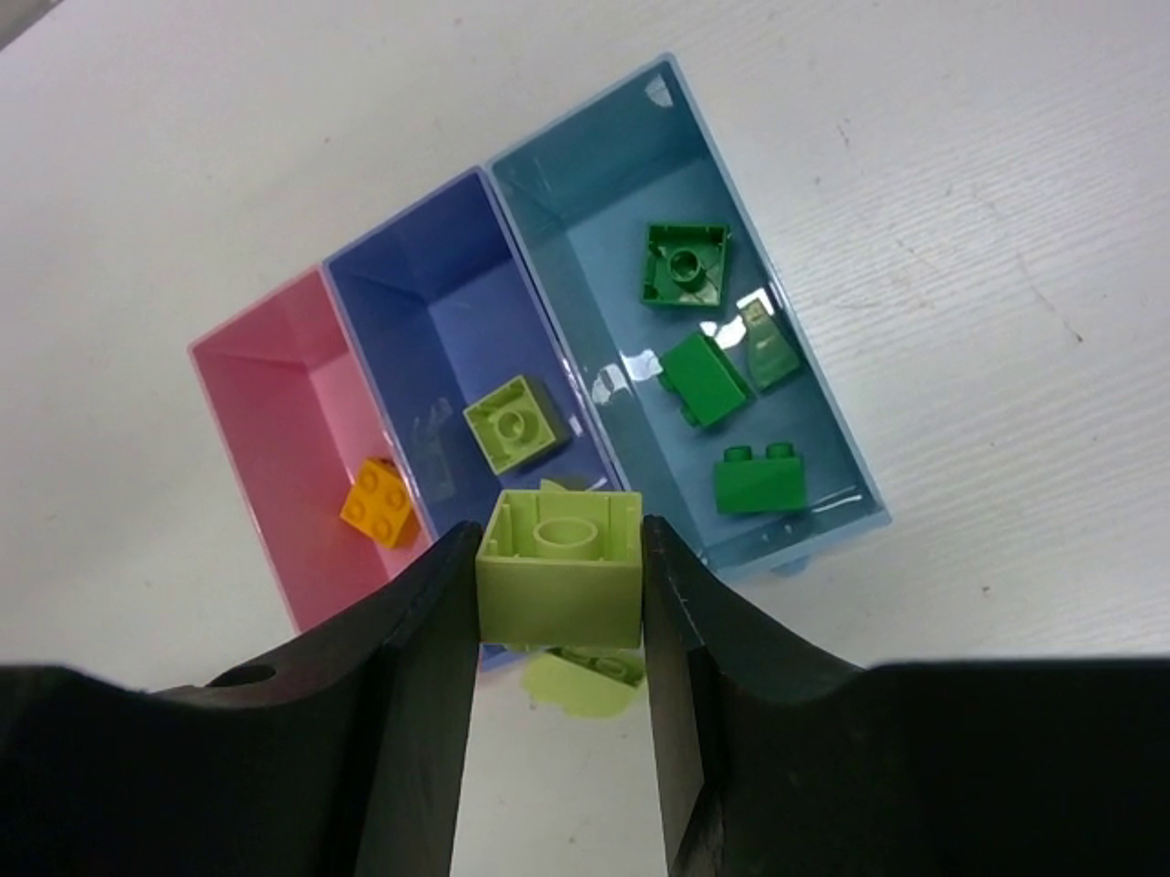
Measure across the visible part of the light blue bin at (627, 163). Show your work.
Actual size: about 16.7 cm
Opposite edges: (574, 112), (786, 563)
Size in pixels = sqrt((786 - 574)^2 + (563 - 112)^2) = 498 px
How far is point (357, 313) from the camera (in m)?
0.280
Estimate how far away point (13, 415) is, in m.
0.433
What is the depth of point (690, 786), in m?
0.076
